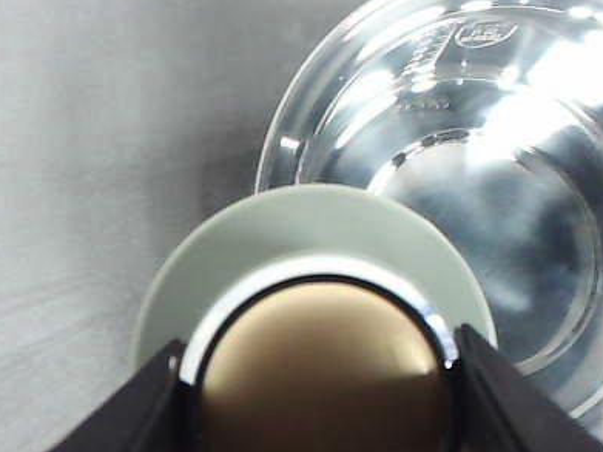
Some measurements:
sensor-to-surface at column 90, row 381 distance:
15.9 inches
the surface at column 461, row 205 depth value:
14.9 inches
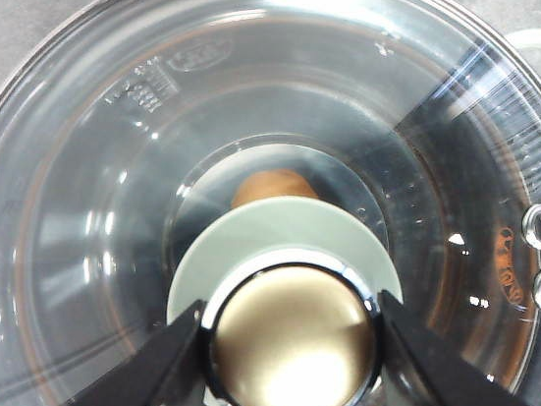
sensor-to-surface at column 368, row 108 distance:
9.1 inches
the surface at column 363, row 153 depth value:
9.9 inches
